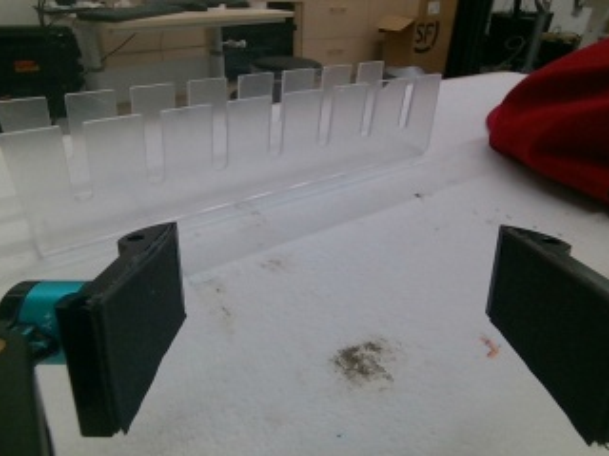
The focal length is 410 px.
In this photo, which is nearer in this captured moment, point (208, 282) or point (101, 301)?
point (101, 301)

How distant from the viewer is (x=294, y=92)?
0.849 feet

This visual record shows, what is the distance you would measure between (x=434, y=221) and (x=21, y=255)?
0.831 ft

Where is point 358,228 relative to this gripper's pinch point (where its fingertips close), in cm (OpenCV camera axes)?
(2.8, -0.7, 15.4)

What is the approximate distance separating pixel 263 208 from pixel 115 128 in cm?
11.0

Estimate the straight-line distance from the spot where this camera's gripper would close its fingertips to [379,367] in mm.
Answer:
79

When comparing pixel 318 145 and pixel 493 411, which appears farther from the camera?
pixel 318 145

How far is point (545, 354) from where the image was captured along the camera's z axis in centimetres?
8.4

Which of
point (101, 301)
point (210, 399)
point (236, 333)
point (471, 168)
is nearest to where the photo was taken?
point (101, 301)

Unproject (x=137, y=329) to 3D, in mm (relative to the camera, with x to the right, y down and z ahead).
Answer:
(-30, 18, 74)

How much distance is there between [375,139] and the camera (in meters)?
0.32

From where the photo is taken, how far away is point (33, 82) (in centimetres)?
200.9

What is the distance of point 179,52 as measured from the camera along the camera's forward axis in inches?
82.45

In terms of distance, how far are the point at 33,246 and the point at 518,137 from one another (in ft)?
1.17

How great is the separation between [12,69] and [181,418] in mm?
2488

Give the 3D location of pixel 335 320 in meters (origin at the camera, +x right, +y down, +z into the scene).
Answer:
(0.014, 0.043, 0.193)

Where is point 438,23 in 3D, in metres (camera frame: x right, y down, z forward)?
(0.844, -1.290, 2.610)

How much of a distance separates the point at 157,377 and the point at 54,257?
0.12m

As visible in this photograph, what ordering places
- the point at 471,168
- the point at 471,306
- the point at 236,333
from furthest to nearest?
the point at 471,168, the point at 471,306, the point at 236,333

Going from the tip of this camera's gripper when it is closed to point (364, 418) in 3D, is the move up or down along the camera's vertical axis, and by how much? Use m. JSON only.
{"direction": "down", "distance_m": 0.061}

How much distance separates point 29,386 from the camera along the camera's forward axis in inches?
1.96

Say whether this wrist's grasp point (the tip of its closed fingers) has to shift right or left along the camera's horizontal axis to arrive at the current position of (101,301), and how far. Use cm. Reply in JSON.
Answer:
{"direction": "left", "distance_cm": 3.9}

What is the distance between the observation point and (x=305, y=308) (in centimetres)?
19.9

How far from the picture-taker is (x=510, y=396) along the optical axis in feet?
0.53

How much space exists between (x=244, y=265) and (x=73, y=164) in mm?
105

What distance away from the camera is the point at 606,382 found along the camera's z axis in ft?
0.23

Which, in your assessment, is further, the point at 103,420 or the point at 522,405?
the point at 522,405
